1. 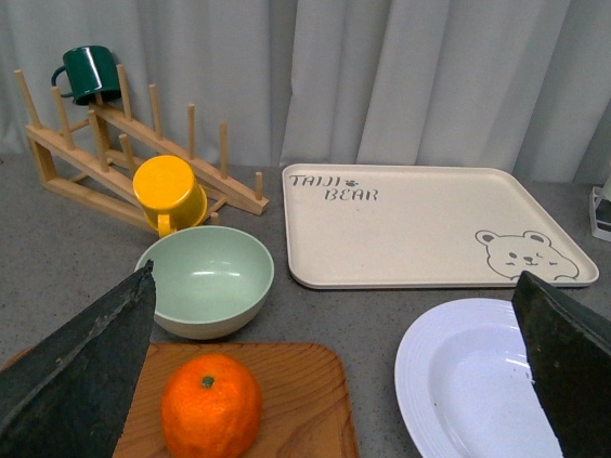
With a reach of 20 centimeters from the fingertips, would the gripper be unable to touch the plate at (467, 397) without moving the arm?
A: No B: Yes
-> B
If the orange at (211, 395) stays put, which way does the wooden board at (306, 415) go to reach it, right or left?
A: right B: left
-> B
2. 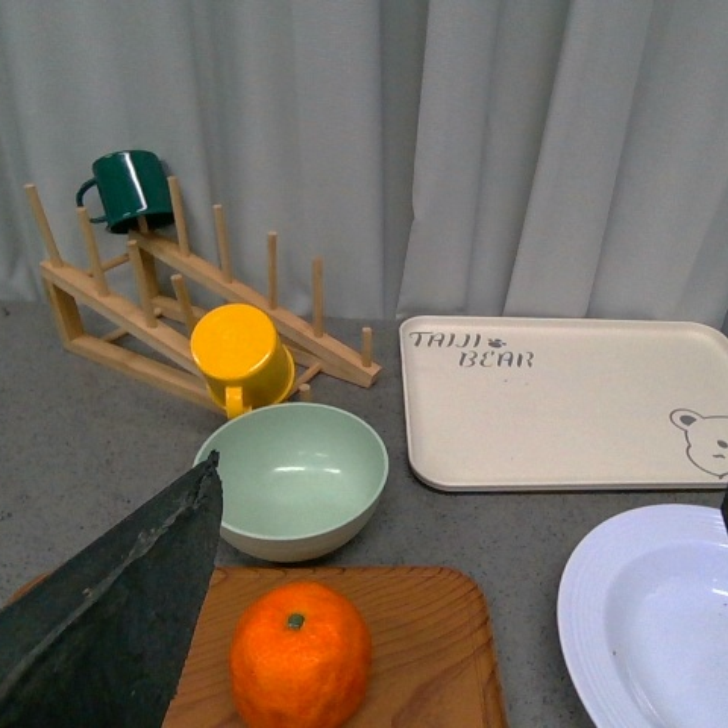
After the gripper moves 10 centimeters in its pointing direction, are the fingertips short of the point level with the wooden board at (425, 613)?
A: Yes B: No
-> A
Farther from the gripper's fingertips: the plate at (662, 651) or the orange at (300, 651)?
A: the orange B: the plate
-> B
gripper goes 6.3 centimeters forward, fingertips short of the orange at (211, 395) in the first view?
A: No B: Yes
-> B
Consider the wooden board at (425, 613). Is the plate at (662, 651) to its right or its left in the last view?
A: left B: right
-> B
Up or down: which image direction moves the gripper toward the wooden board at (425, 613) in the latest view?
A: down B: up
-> A
